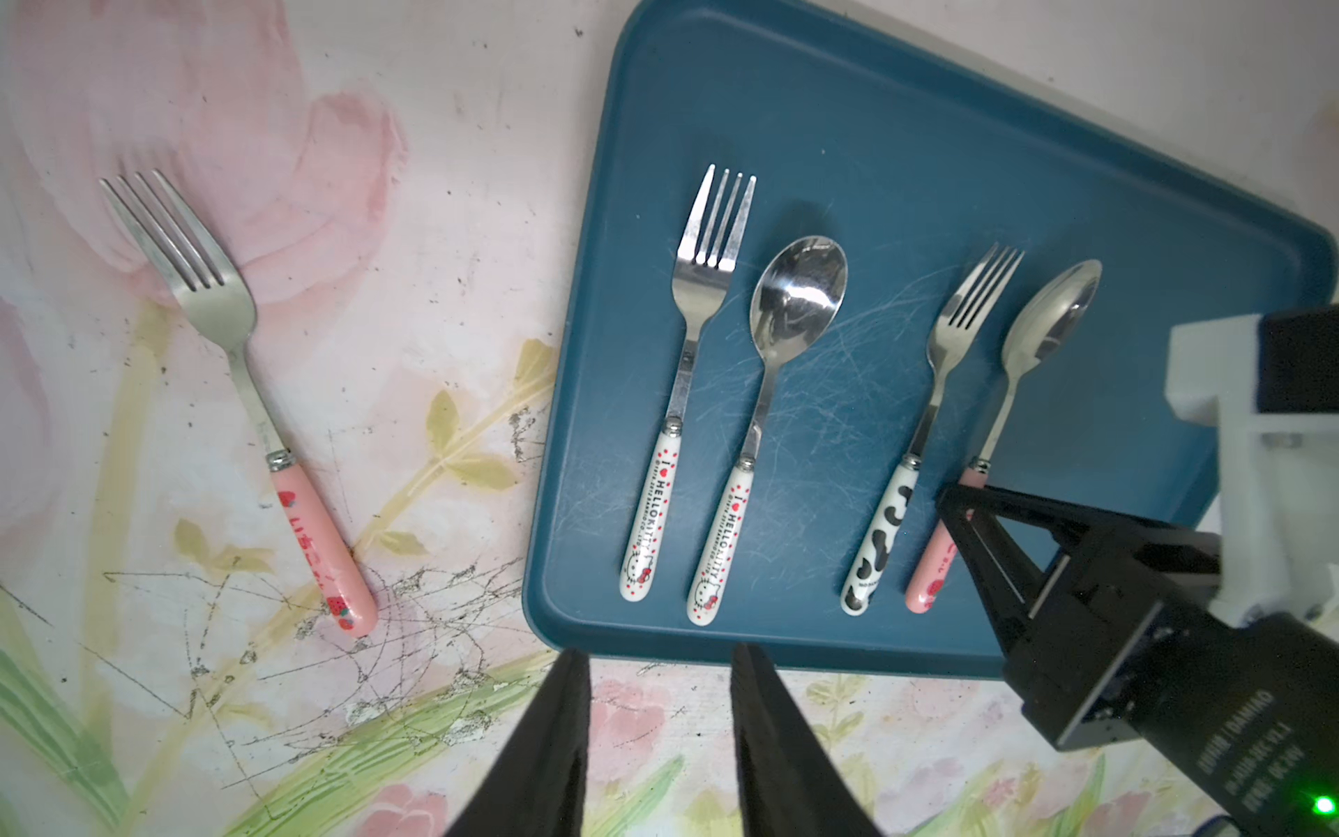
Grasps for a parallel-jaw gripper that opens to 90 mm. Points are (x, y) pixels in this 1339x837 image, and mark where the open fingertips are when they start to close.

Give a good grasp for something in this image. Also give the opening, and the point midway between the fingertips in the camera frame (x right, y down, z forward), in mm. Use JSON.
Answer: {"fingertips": [[716, 436], [775, 453]], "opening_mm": 31, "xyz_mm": [38, 15, 218]}

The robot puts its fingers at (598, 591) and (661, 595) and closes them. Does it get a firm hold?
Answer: No

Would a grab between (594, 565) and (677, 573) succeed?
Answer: No

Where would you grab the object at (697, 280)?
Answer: [[640, 399], [709, 412]]

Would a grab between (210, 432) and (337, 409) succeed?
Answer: No

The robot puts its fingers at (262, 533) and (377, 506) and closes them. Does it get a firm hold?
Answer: Yes

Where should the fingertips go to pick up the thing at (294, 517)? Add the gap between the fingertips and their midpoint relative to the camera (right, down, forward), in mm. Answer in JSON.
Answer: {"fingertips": [[286, 543], [365, 522]], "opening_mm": 34, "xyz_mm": [-144, 49, 201]}

